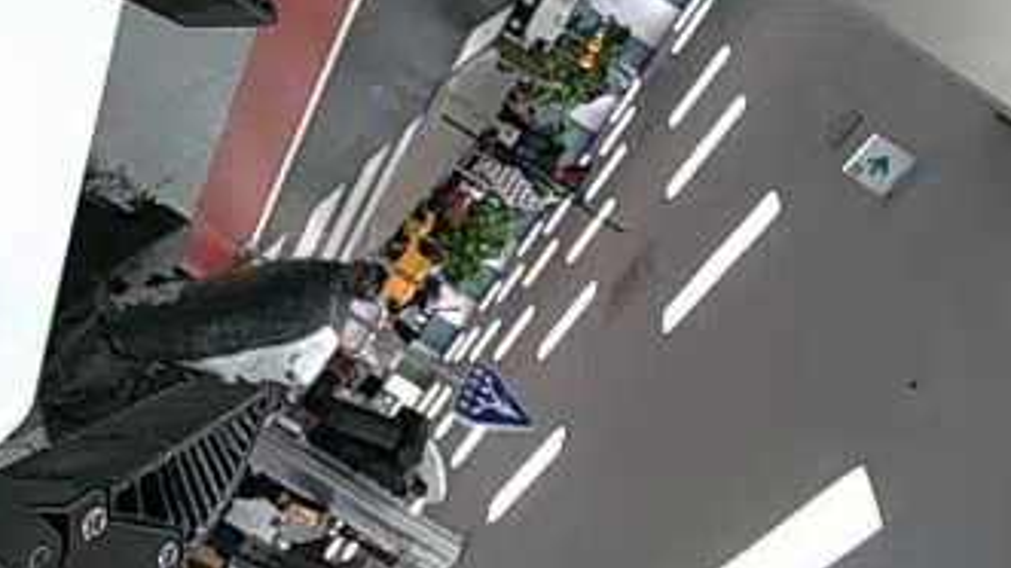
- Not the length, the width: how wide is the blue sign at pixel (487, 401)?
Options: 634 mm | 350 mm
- 350 mm
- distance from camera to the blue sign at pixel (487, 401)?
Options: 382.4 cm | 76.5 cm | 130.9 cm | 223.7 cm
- 382.4 cm
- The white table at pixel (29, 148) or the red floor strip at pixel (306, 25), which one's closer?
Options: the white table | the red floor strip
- the white table
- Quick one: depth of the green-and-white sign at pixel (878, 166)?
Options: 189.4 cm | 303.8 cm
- 303.8 cm
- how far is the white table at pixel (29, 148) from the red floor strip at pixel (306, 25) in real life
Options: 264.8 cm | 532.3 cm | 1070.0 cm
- 264.8 cm
